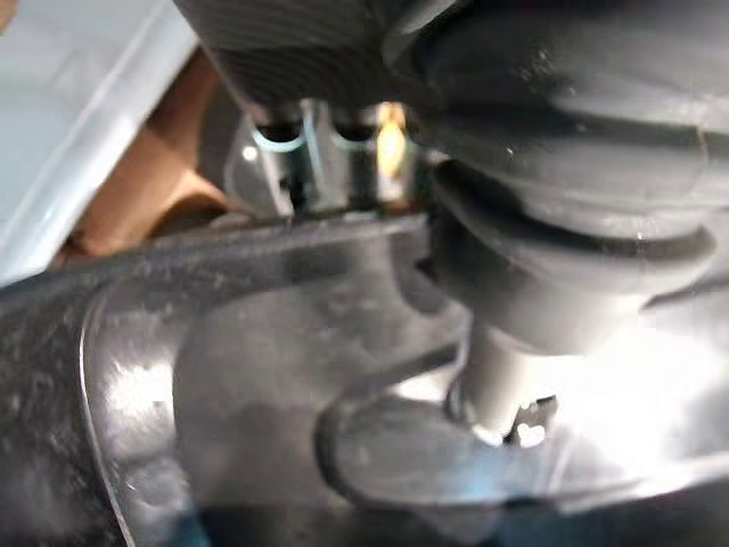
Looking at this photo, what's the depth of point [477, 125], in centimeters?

6.1

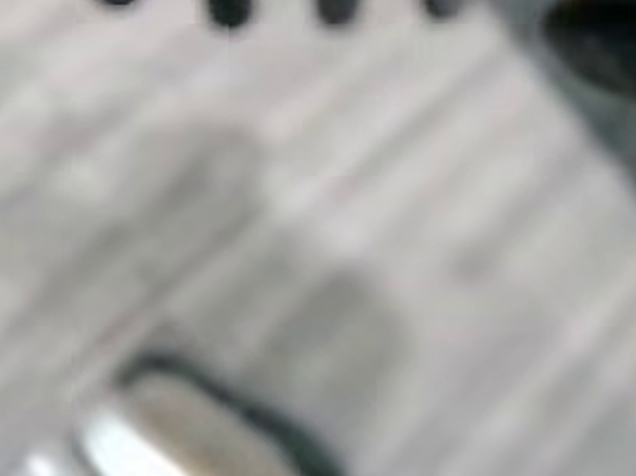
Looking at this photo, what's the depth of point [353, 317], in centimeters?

59.3

